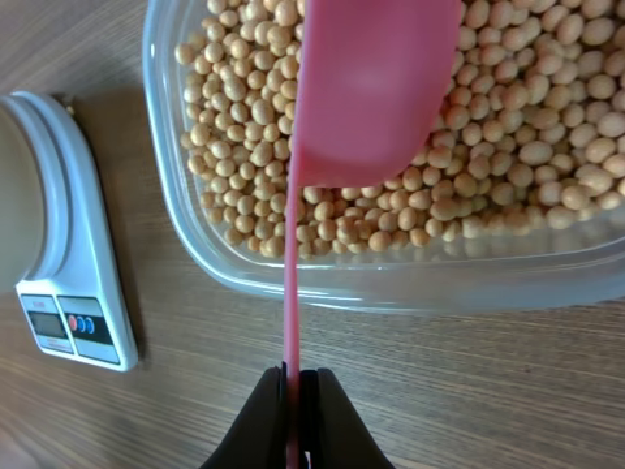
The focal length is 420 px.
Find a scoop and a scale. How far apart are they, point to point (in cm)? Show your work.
Scoop: pixel (378, 46), depth ≈ 9.8 cm
Scale: pixel (68, 291), depth ≈ 32.6 cm
Gap across the image ≈ 21.7 cm
Depth gap = 32.6 - 9.8 = 22.8 cm
Total distance = √(gap across the image² + depth gap²) = √(21.7² + 22.8²) = 31.5 cm
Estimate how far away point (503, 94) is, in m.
0.116
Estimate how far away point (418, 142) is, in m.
0.115
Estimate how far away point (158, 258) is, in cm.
28.8
